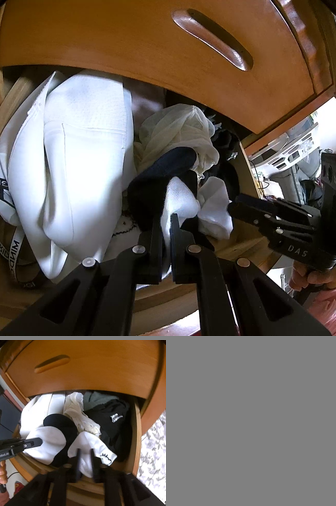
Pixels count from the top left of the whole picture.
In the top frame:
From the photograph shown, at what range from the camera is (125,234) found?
134 millimetres

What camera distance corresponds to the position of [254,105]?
0.603 feet

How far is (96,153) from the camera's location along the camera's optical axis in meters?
0.110

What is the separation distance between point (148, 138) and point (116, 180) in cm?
7.8

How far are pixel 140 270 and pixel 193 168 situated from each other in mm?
149

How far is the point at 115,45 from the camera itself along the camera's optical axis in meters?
0.092

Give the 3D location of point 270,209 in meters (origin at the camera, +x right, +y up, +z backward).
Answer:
(0.127, -0.049, -0.160)

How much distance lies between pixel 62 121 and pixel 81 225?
75 millimetres

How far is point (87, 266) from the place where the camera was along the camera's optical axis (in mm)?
58

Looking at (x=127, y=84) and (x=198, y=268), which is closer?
(x=198, y=268)

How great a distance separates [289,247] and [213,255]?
88 millimetres

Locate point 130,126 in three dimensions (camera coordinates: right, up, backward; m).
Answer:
(-0.038, 0.042, -0.155)

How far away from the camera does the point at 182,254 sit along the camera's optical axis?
0.246 feet

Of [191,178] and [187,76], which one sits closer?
[187,76]

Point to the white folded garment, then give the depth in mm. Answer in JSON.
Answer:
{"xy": [73, 160], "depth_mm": 91}

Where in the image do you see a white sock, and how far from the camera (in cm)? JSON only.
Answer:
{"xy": [179, 201], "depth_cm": 12.4}

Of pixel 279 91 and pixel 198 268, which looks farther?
pixel 279 91

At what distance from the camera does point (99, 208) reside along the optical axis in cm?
10.3

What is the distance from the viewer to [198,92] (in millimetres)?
157
